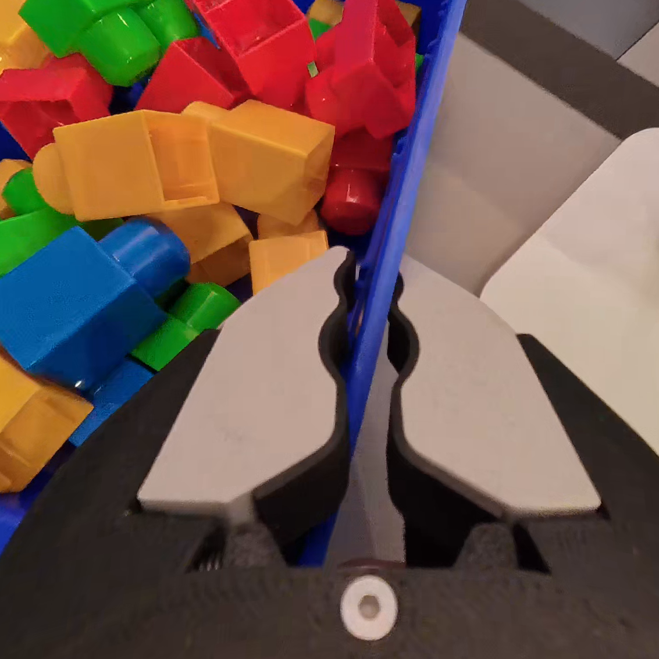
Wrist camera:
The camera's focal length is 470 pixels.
How far is the point at 490,409 from where the picture was taken? (in inches) 3.1 in
The point at 501,300 — depth? (in inches) 8.0 in
Please report the distance between the lens and the point at 651,262. (in inches) 7.9 in
Is the point at 15,157 nearer than 6 in to the camera or not? Yes or no? no
depth of the point at 264,77
(in inches) 6.3 in
Which is the more faraway one, the point at 588,75 or the point at 155,283? the point at 588,75
How far apart are the point at 651,262 and the point at 588,75 in real space, point to point? (in inches) 4.7 in
how far is the point at 15,157 from the point at 264,77 in real life
(in inches) 5.6 in
